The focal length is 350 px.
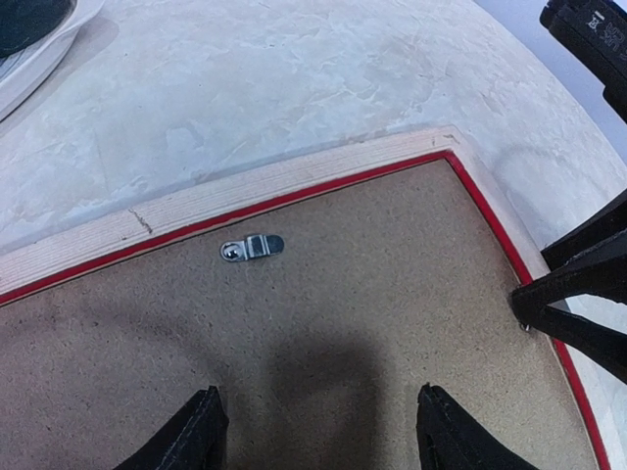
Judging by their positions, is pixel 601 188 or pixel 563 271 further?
pixel 601 188

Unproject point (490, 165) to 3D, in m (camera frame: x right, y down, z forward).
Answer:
(0.108, -0.043, 0.192)

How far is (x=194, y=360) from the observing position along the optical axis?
10.7cm

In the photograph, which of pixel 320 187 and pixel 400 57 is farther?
pixel 400 57

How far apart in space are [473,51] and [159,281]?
12.11 inches

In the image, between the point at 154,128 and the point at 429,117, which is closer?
the point at 154,128

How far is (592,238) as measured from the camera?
0.407 ft

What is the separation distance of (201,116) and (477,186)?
0.146m

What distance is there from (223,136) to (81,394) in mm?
127

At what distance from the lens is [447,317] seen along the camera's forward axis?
133 millimetres

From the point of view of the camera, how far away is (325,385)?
11.3 centimetres

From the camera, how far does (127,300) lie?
0.111 metres

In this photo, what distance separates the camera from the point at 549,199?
195mm

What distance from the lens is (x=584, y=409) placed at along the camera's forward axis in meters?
0.122

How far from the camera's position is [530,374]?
12.7 cm

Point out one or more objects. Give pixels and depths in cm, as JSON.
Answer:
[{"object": "small metal clip", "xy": [253, 247], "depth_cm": 12.8}]

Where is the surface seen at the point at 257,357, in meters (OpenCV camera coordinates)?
(-0.020, 0.042, 0.112)

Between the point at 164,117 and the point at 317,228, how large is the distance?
0.318 ft
